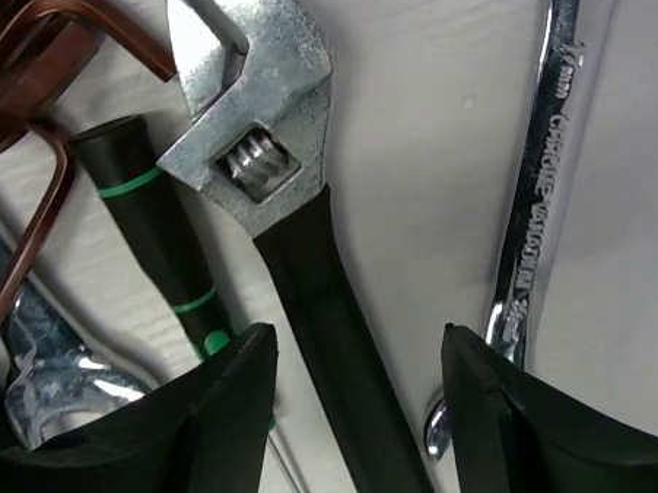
If the image were mirrored left-to-right, which side would the black-handled adjustable wrench @ (314,286) be on relative to the silver open-end wrench @ (537,187), left or right?
right
Moving a pointer leftward across the image, is the silver open-end wrench @ (537,187) reached after the black-handled adjustable wrench @ (314,286)?
no
